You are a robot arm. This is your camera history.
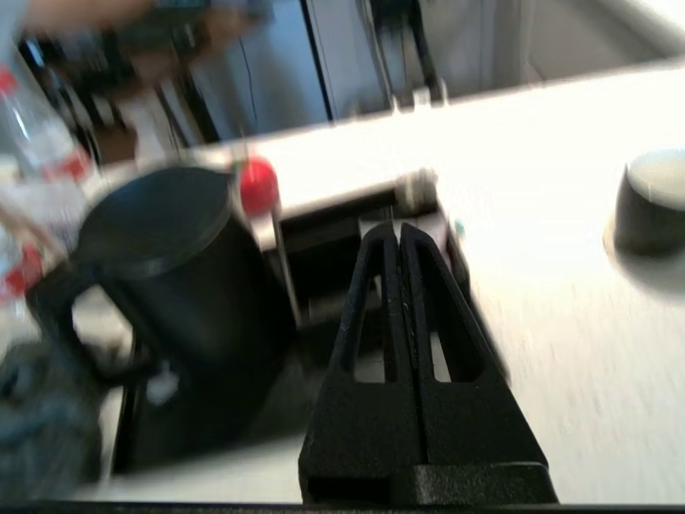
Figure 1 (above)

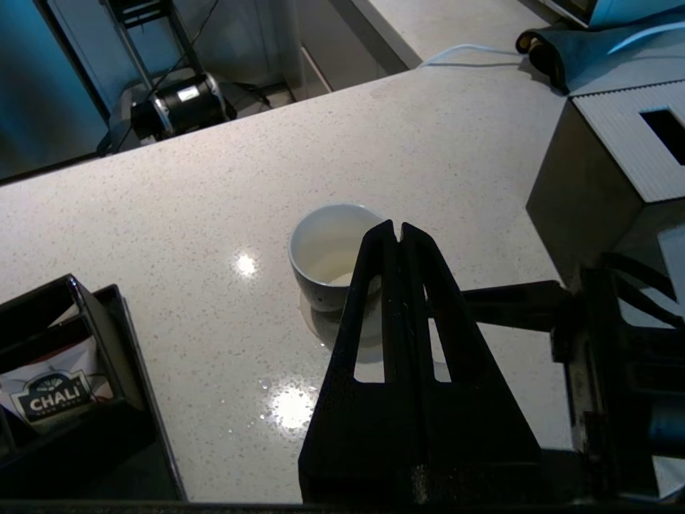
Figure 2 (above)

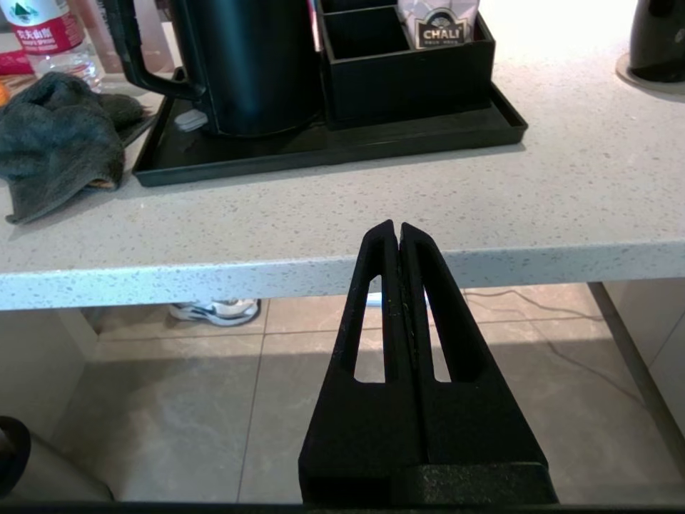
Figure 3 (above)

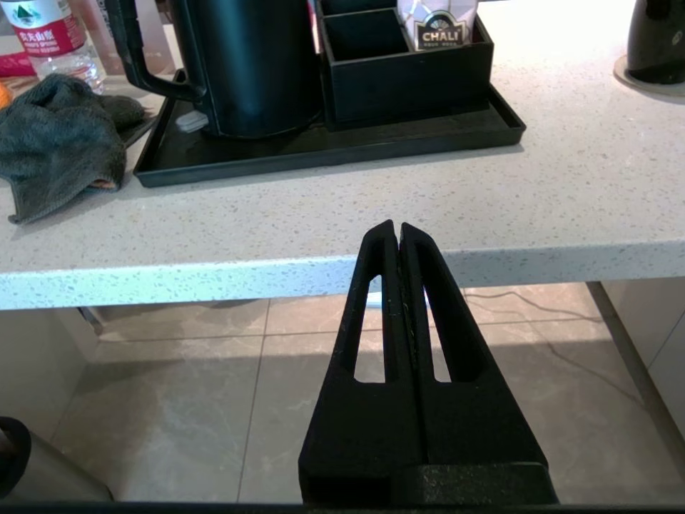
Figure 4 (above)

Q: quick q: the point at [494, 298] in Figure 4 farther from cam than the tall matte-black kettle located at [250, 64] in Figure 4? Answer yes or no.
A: Yes
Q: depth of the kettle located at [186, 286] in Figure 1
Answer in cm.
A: 33.9
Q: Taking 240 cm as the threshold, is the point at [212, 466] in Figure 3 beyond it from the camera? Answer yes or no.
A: No
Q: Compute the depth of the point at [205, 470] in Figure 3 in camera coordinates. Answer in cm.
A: 114.4
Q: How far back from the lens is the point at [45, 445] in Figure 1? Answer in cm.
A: 43.6
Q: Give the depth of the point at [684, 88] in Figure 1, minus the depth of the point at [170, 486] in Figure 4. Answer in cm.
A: -52.5
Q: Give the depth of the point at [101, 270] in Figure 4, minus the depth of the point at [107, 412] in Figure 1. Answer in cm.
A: -10.7
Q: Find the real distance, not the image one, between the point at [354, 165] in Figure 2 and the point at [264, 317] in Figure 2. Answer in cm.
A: 23.1
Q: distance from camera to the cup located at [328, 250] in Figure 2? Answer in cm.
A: 45.5
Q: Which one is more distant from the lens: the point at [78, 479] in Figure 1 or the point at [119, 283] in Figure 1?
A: point at [78, 479] in Figure 1
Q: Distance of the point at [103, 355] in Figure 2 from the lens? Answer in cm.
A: 37.8
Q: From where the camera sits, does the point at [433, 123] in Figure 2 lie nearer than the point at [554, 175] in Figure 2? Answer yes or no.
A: No
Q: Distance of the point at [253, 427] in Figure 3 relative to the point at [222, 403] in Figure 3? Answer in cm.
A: 12.0
